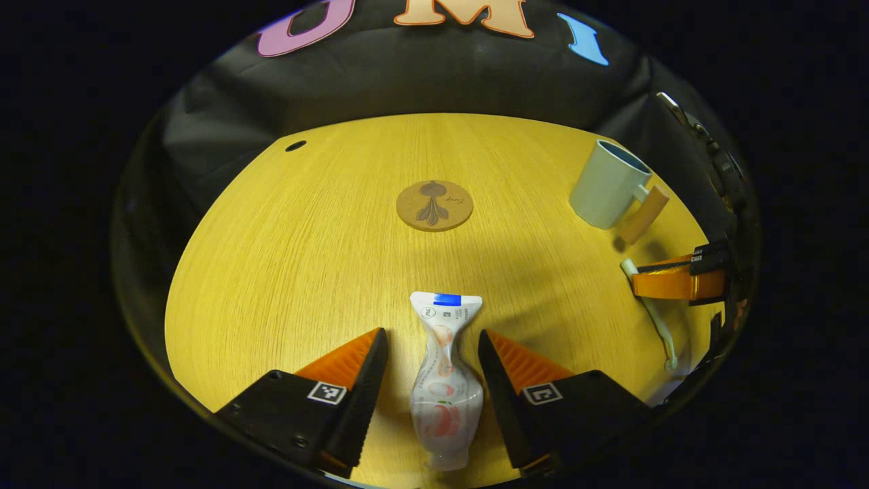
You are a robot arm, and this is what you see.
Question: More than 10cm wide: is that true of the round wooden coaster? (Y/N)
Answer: N

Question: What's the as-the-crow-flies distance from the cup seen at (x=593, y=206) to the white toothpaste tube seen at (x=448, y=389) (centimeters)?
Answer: 23.6cm

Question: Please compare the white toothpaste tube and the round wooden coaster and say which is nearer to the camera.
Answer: the white toothpaste tube

